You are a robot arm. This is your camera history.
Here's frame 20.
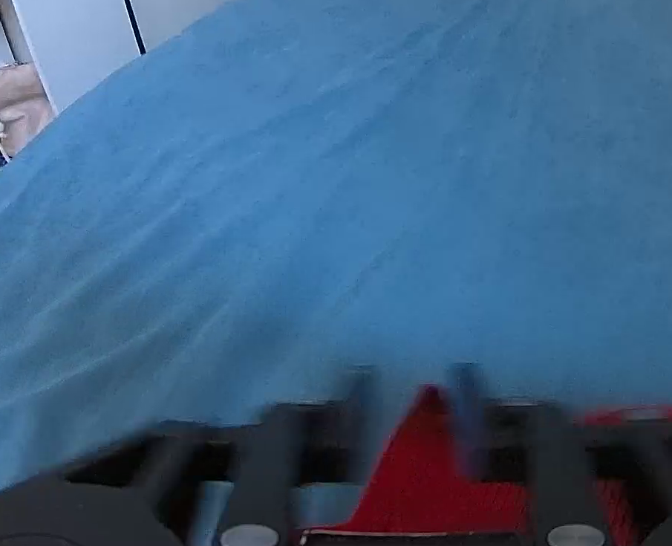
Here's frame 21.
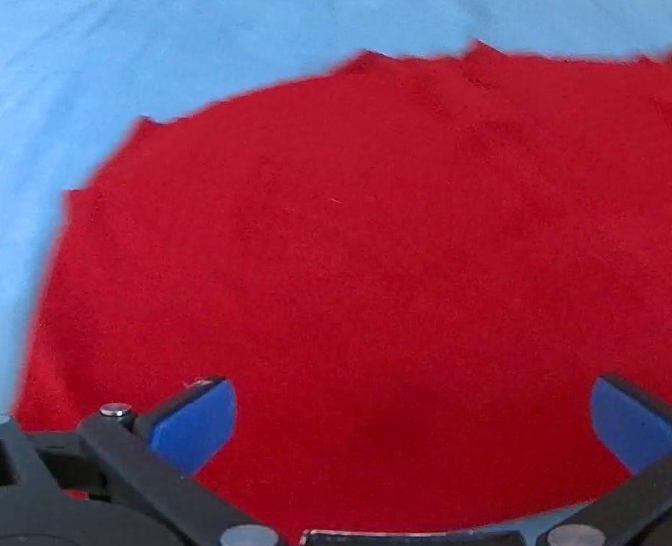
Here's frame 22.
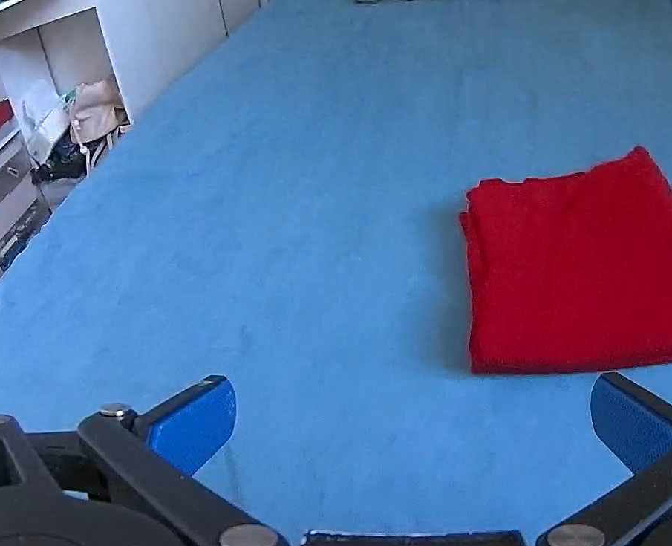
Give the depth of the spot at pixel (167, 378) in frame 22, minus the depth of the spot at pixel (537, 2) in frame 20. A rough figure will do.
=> -10 centimeters
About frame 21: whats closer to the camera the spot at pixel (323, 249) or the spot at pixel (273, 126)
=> The spot at pixel (323, 249)
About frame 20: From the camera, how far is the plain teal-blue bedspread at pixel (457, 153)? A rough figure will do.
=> 33 centimeters
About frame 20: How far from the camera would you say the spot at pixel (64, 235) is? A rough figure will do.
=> 33 centimeters
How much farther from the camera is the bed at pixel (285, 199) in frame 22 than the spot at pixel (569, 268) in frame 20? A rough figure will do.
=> 37 centimeters
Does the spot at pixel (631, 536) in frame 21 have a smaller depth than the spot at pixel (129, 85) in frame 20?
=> Yes
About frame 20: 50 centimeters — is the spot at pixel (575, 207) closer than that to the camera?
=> Yes
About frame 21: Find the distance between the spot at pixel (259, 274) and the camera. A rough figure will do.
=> 26 centimeters
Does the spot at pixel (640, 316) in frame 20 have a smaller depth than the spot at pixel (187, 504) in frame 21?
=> No
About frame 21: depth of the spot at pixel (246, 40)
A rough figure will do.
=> 42 centimeters
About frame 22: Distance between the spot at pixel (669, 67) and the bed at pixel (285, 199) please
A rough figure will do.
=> 70 centimeters
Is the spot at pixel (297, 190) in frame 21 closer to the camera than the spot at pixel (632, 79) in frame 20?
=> Yes
